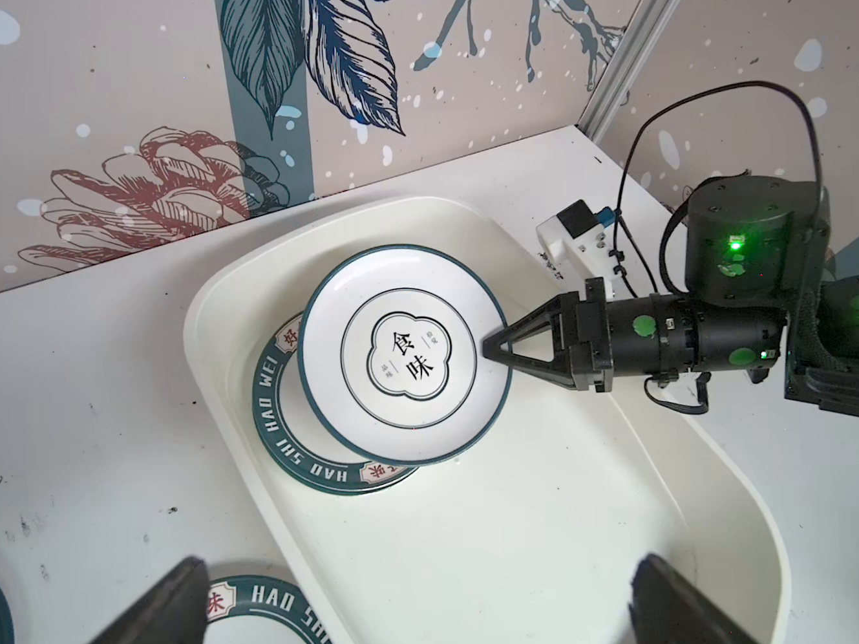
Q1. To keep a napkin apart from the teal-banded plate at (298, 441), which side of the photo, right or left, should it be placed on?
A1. right

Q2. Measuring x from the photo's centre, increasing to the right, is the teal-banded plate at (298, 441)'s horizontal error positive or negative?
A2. negative

